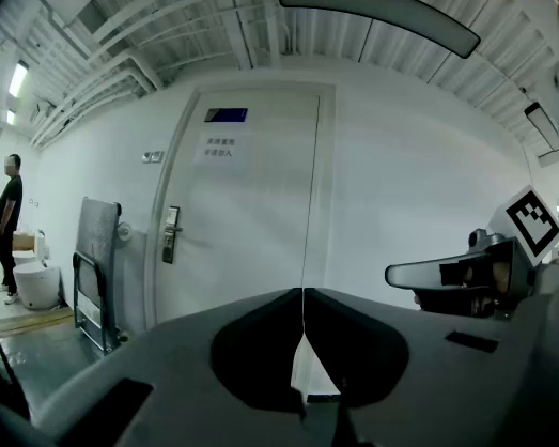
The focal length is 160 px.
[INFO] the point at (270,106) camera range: 34.7 in.
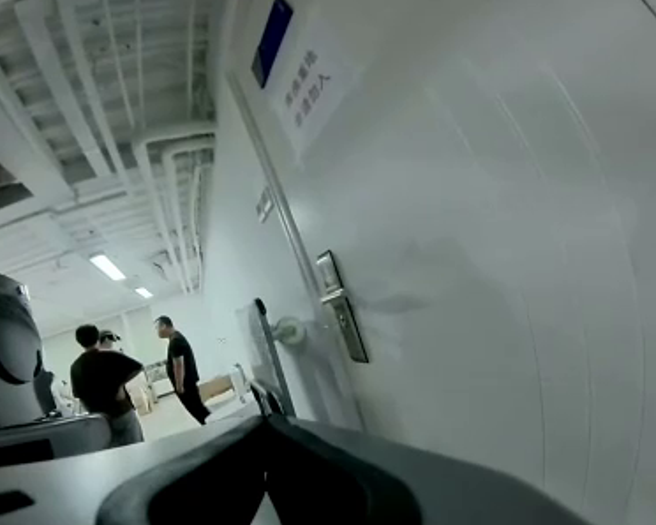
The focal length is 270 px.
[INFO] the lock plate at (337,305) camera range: 29.8 in.
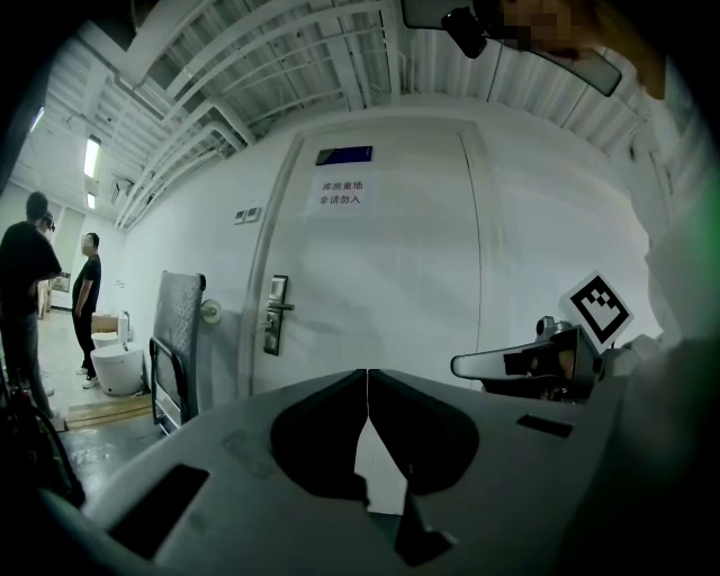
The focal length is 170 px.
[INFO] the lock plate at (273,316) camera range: 25.1 in.
